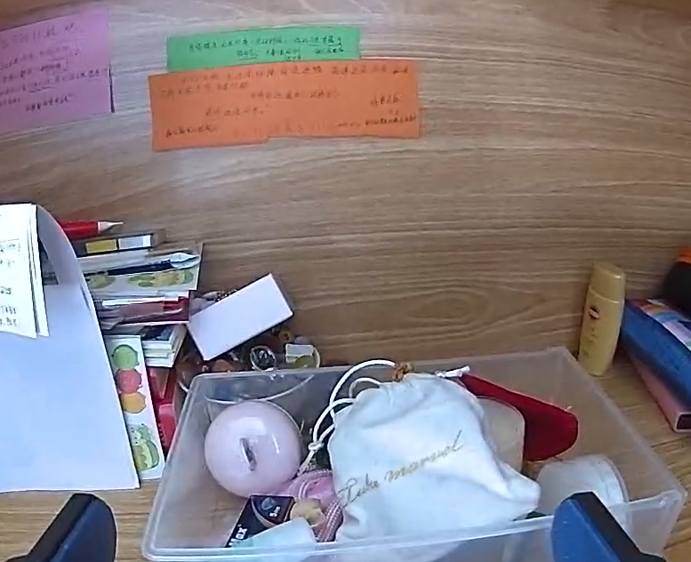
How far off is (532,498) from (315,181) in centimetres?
29.4

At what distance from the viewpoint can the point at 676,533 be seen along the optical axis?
0.28 metres

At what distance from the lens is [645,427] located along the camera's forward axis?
0.39 m

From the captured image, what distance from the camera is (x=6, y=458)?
32.5 centimetres

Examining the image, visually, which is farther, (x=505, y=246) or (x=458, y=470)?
(x=505, y=246)

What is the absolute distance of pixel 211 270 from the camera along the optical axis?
1.446 feet

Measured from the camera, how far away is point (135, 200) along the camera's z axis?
414 millimetres

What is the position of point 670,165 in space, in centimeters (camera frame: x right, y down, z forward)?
(32.1, -12.3, 46.8)

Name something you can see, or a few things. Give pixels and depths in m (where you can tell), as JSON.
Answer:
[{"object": "soft white cloth pouch", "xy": [416, 474], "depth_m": 0.243}, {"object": "clear glossy plastic bin", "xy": [646, 510]}]

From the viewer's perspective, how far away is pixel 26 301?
24.5cm

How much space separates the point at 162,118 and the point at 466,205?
0.26 metres

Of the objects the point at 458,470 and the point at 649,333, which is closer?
the point at 458,470

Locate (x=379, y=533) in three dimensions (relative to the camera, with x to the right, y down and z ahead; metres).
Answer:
(0.017, 0.123, 0.248)

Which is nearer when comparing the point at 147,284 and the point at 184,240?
the point at 147,284

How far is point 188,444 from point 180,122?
0.804ft

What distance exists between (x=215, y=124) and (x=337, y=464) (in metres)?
0.27

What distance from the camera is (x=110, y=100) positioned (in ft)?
1.25

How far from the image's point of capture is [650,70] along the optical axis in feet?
1.42
